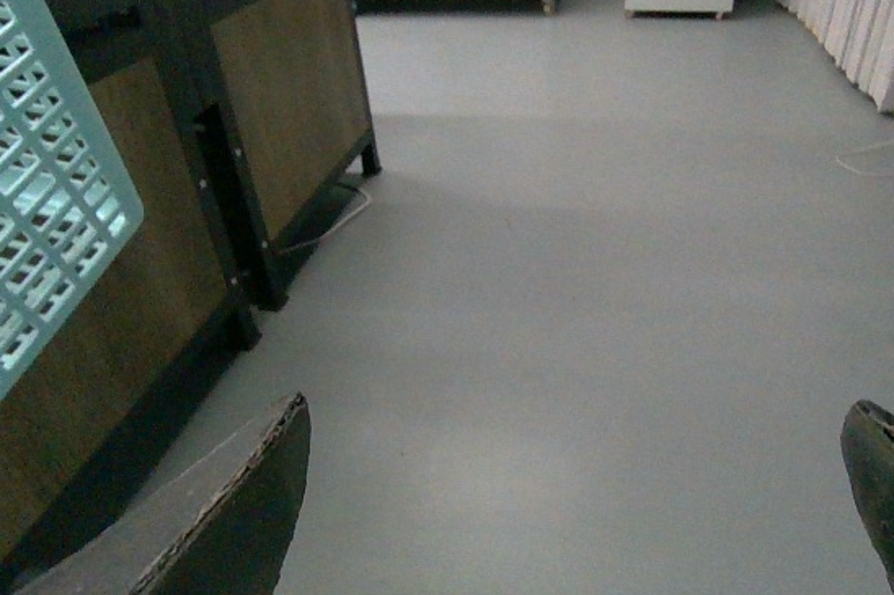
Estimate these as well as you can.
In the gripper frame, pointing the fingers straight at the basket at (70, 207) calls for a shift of 10.4 in left and 3.2 in down.
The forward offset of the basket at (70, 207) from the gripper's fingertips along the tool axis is 10.2 in.
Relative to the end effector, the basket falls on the left.
